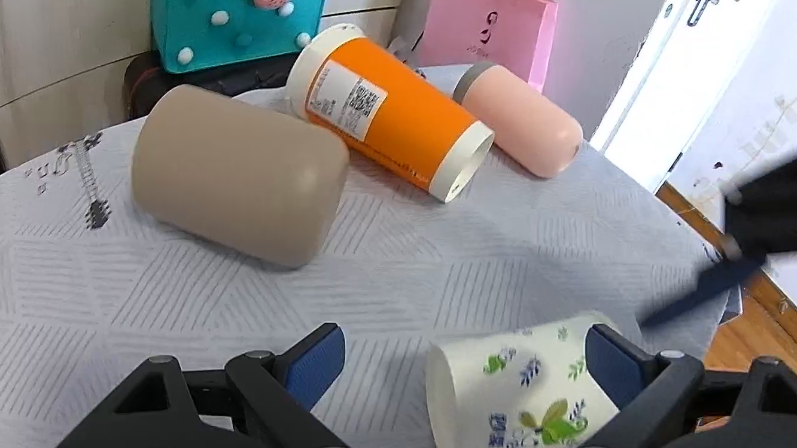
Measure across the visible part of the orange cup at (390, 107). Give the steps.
Actual span ≈ 6.5 cm
Endpoints: (363, 154), (412, 71)
Span in pixels = √((412 - 363)² + (154 - 71)²) = 96 px
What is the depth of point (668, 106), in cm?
113.5
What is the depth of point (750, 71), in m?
1.38
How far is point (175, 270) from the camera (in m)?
0.20
